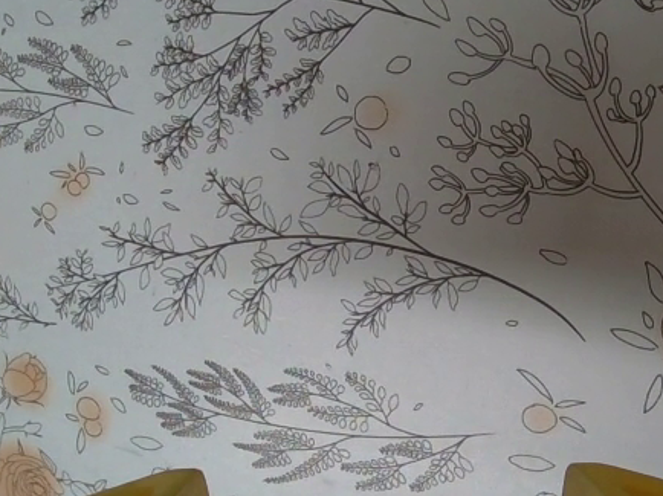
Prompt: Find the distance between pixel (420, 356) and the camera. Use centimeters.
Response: That's 15.7 centimeters.

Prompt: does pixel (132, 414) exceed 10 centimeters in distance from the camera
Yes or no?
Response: Yes

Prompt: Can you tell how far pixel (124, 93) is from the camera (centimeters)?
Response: Somewhere near 18.0 centimeters.

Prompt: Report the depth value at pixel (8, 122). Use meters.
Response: Looks like 0.196 meters.

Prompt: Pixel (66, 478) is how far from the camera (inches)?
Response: Somewhere near 8.0 inches.

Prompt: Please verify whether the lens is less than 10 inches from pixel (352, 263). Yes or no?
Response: Yes

